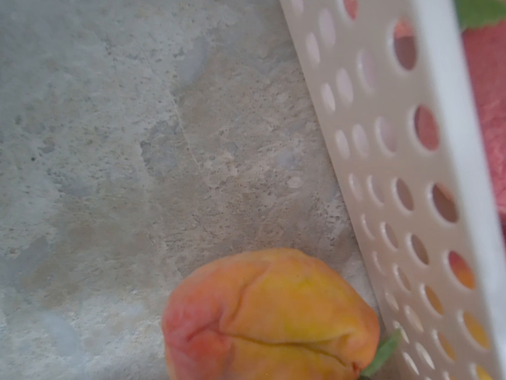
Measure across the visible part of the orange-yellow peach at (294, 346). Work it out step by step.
Actual span ≈ 6.2 cm
Endpoints: (167, 363), (378, 335)
Span in pixels = √((378 - 167)² + (363 - 335)²) = 213 px
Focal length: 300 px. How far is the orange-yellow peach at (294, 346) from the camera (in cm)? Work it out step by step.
Distance from the camera = focal length × actual span / span in pixels = 300 × 6.2 / 213 = 8.7 cm
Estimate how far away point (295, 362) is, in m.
0.083
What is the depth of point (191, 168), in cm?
11.7
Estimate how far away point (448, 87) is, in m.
0.043
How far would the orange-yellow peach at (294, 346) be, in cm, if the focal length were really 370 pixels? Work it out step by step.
Distance from the camera = focal length × actual span / span in pixels = 370 × 6.2 / 213 = 10.8 cm
